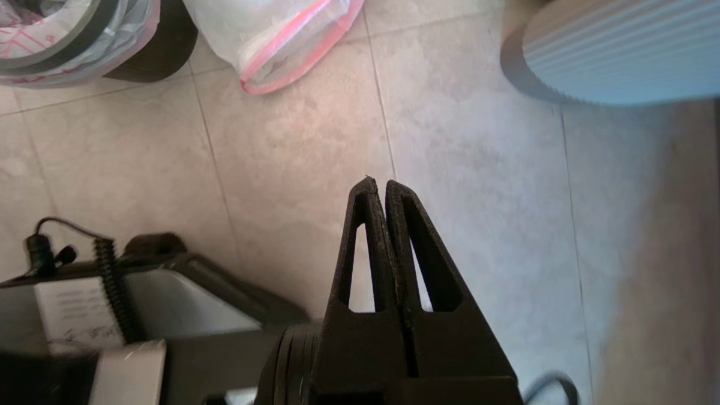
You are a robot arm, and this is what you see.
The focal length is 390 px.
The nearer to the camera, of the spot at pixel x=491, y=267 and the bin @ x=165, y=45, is the bin @ x=165, y=45.
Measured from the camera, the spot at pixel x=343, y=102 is 63.5 cm away.
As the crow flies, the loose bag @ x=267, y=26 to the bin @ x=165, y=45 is 16.4 cm.
